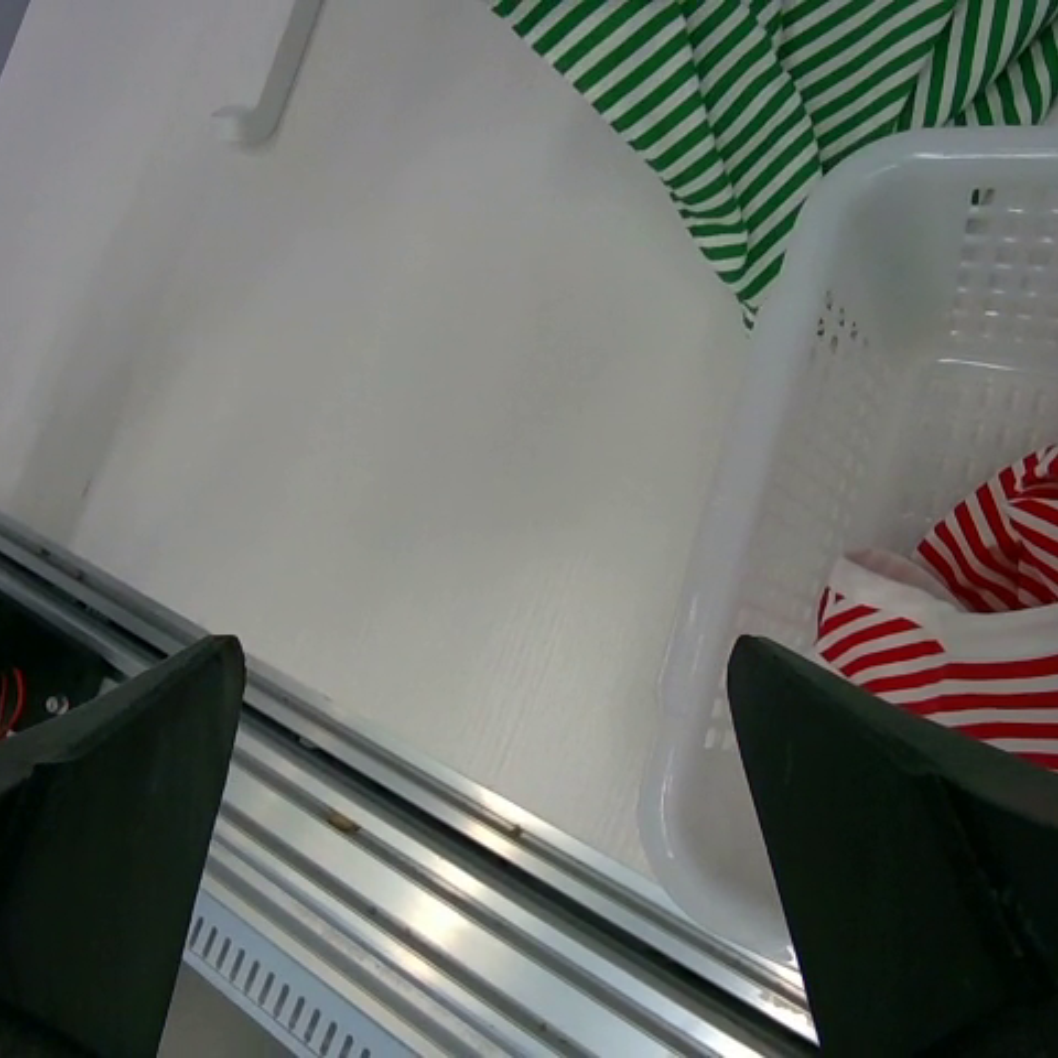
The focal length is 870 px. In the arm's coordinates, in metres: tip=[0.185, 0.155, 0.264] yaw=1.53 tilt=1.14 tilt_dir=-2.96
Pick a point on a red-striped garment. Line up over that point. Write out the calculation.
Red-striped garment: at (1030, 629)
Where the gripper would land: (689, 685)
Gap right in the image ≈ 0.097 m
Gap up in the image ≈ 0.012 m
Image right, in the arm's axes = (cos(yaw), sin(yaw)) = (cos(1.53), sin(1.53)) = (0.041, 0.999)
Image up, in the arm's axes = (-sin(yaw), cos(yaw)) = (-0.999, 0.041)
Move = gap right * image right + gap up * image up = 0.097 * (0.041, 0.999) + 0.012 * (-0.999, 0.041) = (-0.008, 0.097) m
Goal = tip + move = (0.185, 0.155) + (-0.008, 0.097) = (0.177, 0.252) m
Length of the move = sqrt((-0.008)^2 + 0.097^2) = 0.097 m
Lined up to begin with (within 0.02 m)? 0.097 >= 0.02, so no
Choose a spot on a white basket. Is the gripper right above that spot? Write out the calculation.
White basket: at (977, 292)
Where the gripper would land: (689, 685)
Gap right in the image ≈ 0.102 m
Gap up in the image ≈ 0.143 m
Image right, in the arm's axes = (cos(yaw), sin(yaw)) = (cos(1.53), sin(1.53)) = (0.041, 0.999)
Image up, in the arm's axes = (-sin(yaw), cos(yaw)) = (-0.999, 0.041)
Move = gap right * image right + gap up * image up = 0.102 * (0.041, 0.999) + 0.143 * (-0.999, 0.041) = (-0.139, 0.108) m
Goal = tip + move = (0.185, 0.155) + (-0.139, 0.108) = (0.046, 0.263) m
Length of the move = sqrt((-0.139)^2 + 0.108^2) = 0.176 m
Lined up (within 0.02 m)? 0.176 >= 0.02, so no
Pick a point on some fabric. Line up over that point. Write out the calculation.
Fabric: at (741, 98)
Where the gripper would land: (689, 685)
Gap right in the image ≈ 0.030 m
Gap up in the image ≈ 0.215 m
Image right, in the arm's axes = (cos(yaw), sin(yaw)) = (cos(1.53), sin(1.53)) = (0.041, 0.999)
Image up, in the arm's axes = (-sin(yaw), cos(yaw)) = (-0.999, 0.041)
Move = gap right * image right + gap up * image up = 0.030 * (0.041, 0.999) + 0.215 * (-0.999, 0.041) = (-0.214, 0.039) m
Goal = tip + move = (0.185, 0.155) + (-0.214, 0.039) = (-0.029, 0.194) m
Length of the move = sqrt((-0.214)^2 + 0.039^2) = 0.218 m
Lined up to begin with (within 0.02 m)? 0.218 >= 0.02, so no
